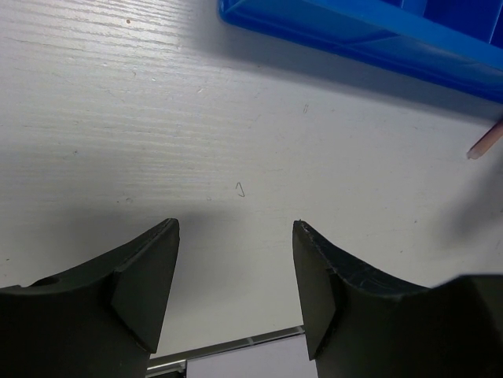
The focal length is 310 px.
How far past the fingertips, in the pointing direction, is the thin tan stick @ (493, 135) in cm?
Answer:
17.1 centimeters.
Approach-axis distance from fingertips to the blue tray @ (444, 42), please. Give it in cm.
Answer:
7.7 centimeters.
Sideways distance, fingertips to the thin tan stick @ (493, 135) in cm?
Answer:
26.7 centimeters to the right.
how much left or right till im lined up with the blue tray @ (444, 42)
Give it in cm.
Answer:
10.7 centimeters to the right.
